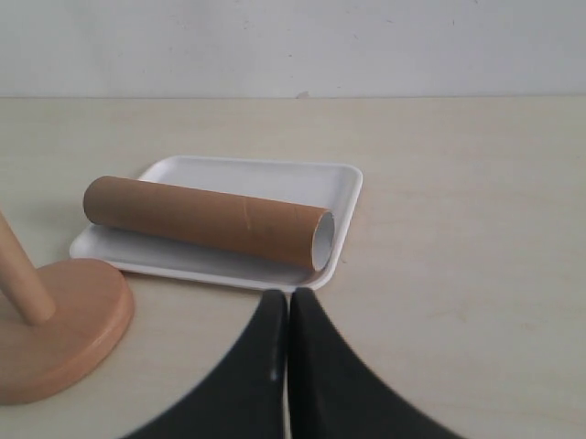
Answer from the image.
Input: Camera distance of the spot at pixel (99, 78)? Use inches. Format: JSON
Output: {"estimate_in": 32.1}
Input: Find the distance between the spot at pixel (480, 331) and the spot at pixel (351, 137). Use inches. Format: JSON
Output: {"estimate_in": 12.7}
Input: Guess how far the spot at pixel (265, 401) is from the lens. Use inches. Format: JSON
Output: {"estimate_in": 2.7}
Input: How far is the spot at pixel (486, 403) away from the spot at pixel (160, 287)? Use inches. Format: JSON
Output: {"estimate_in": 10.6}
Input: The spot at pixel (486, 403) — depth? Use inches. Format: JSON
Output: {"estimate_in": 10.9}
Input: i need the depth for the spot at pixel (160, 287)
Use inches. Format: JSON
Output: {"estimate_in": 15.8}
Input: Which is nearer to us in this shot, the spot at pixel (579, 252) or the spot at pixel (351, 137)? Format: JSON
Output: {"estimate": "spot at pixel (579, 252)"}
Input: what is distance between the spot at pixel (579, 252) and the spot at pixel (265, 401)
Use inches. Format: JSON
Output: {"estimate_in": 15.1}
